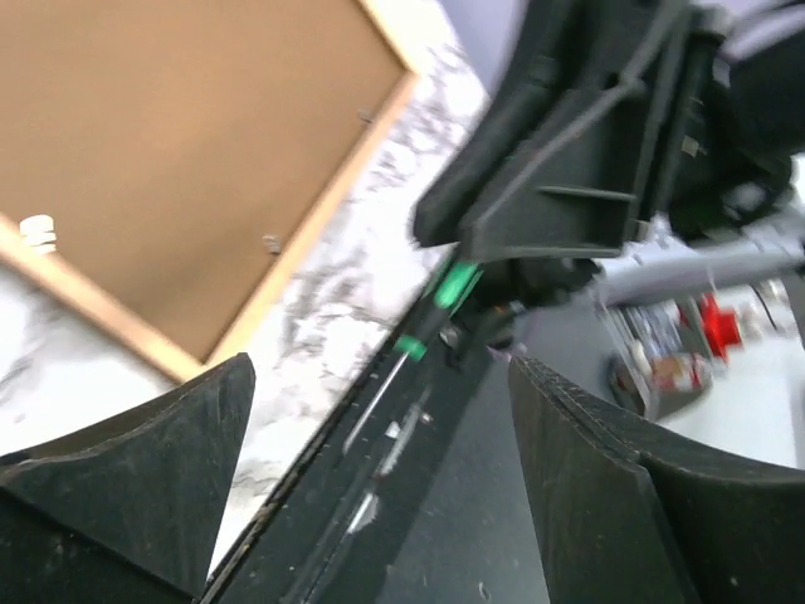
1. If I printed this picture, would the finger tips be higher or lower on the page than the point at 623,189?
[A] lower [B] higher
A
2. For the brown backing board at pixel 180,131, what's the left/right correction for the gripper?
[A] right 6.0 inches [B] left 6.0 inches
B
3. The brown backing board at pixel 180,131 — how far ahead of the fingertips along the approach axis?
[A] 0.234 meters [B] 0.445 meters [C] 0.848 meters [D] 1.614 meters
A
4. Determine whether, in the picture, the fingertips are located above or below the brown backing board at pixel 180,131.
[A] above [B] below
B
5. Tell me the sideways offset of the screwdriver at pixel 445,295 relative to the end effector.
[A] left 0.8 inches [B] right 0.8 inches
B
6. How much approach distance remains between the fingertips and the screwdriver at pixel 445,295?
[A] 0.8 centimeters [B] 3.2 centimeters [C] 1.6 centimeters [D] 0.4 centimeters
B
